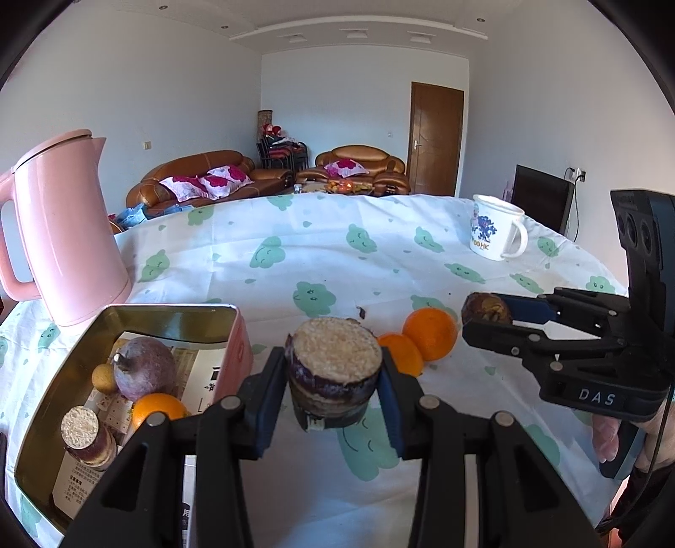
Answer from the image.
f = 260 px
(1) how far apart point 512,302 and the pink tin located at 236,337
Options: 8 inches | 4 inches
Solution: 8 inches
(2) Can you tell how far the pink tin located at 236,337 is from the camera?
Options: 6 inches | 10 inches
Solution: 6 inches
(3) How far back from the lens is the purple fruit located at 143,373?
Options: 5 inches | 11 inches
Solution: 5 inches
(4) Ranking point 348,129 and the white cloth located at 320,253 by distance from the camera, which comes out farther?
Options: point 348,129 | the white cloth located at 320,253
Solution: point 348,129
